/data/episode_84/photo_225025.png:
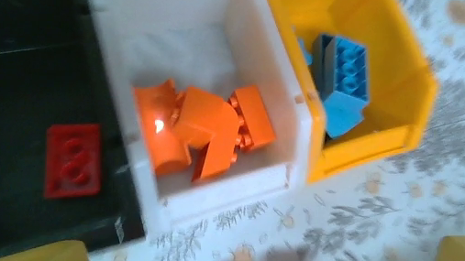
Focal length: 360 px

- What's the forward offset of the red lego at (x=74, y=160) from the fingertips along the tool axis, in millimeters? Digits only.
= 140
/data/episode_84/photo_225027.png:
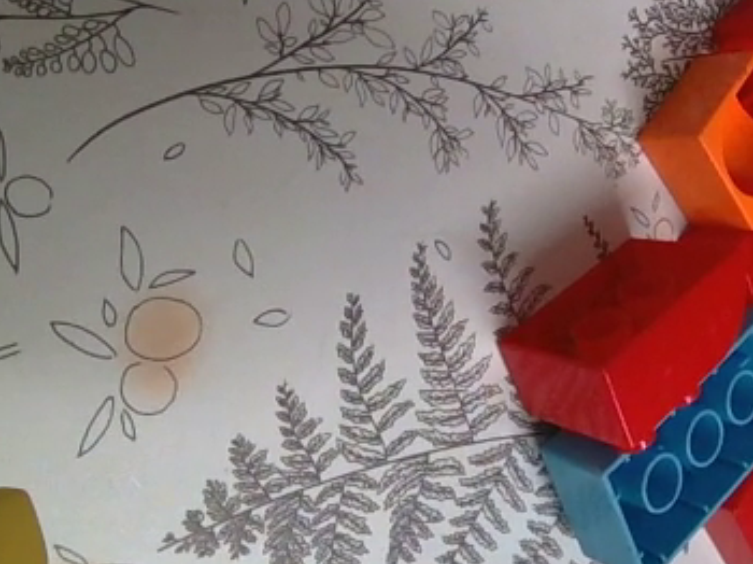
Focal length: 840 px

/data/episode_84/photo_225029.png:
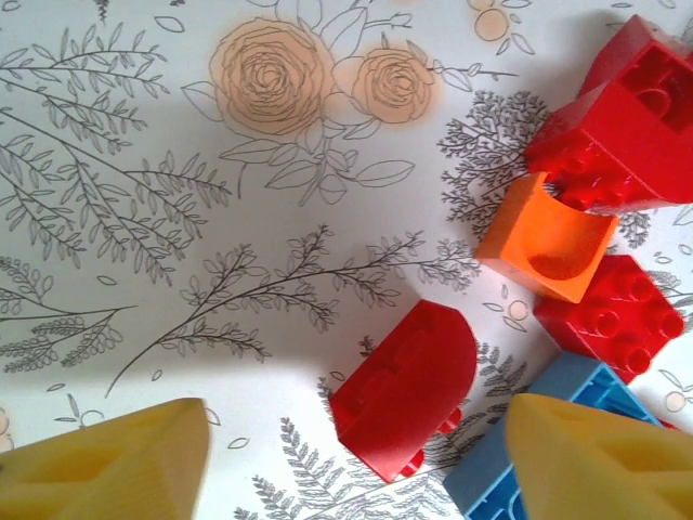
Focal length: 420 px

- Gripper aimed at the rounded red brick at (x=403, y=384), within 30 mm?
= Yes
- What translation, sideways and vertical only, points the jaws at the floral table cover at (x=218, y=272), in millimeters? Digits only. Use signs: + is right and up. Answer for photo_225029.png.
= [-45, 9]
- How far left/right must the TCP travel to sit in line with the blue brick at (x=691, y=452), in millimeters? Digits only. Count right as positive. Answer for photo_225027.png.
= 56
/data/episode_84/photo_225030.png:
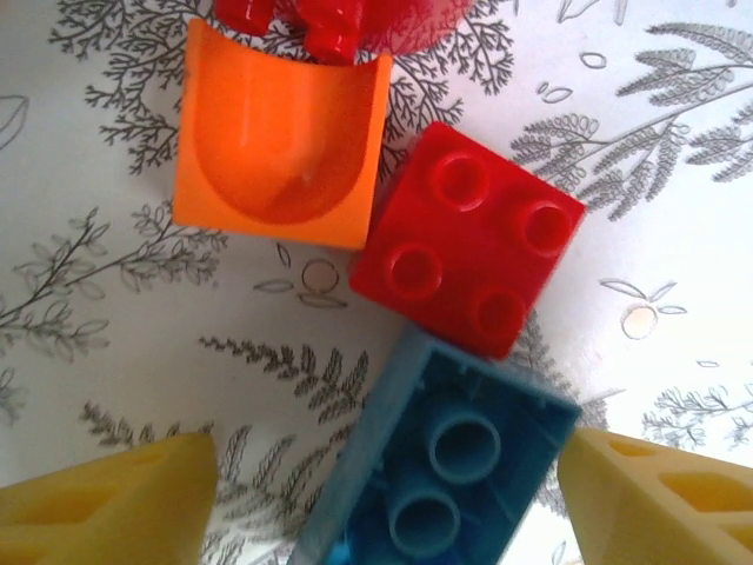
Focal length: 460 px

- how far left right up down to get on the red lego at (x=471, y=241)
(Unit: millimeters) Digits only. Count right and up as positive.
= [13, 44]
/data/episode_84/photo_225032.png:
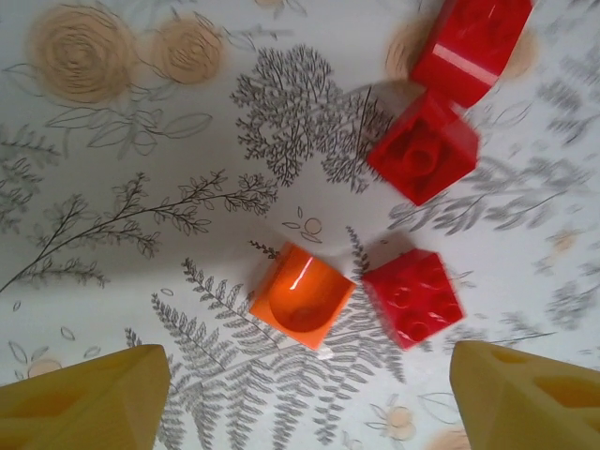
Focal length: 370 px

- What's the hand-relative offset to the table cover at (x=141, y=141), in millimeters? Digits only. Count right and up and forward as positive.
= [-69, 38, 80]
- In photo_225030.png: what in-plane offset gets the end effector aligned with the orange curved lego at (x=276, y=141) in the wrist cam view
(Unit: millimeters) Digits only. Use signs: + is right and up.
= [-20, 59]
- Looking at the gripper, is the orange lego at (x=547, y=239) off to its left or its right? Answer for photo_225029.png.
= right
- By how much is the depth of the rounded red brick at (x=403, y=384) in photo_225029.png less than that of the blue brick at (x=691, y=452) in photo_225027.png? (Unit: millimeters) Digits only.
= 85
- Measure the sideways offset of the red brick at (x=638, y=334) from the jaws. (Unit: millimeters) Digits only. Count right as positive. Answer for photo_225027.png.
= 37
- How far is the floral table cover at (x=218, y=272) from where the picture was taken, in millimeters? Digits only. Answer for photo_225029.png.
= 137
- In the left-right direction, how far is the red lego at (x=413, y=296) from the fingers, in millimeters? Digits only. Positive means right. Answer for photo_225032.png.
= 43
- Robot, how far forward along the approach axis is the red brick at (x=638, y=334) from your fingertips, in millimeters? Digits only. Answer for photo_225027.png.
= 68
